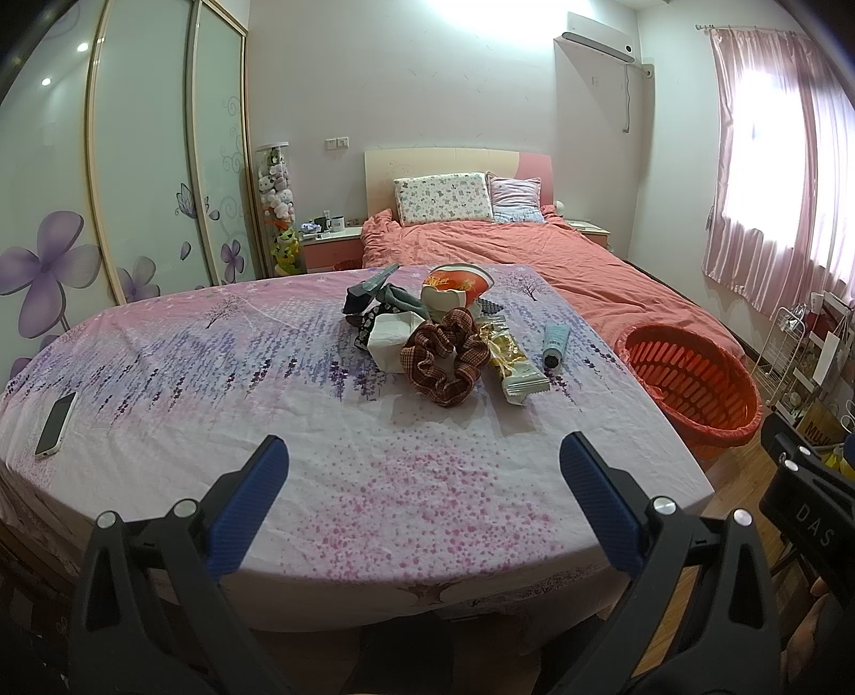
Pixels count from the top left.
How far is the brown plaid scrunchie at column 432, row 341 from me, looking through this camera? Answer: 32.4 centimetres.
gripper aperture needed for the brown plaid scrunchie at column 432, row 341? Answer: 8.2 centimetres.
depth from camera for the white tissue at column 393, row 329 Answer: 36.2 centimetres.
